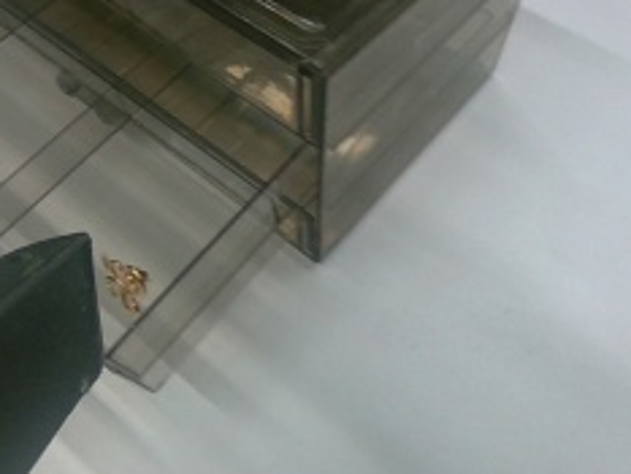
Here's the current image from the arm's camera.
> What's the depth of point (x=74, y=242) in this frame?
The camera is 8.2 centimeters from point (x=74, y=242).
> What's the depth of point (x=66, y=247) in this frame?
The camera is 8.0 centimeters from point (x=66, y=247).
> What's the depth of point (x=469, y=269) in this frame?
The camera is 22.6 centimeters from point (x=469, y=269).
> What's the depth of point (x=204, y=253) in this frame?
The camera is 16.2 centimeters from point (x=204, y=253).
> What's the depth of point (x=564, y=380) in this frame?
The camera is 20.5 centimeters from point (x=564, y=380).
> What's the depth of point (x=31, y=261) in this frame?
The camera is 7.7 centimeters from point (x=31, y=261).
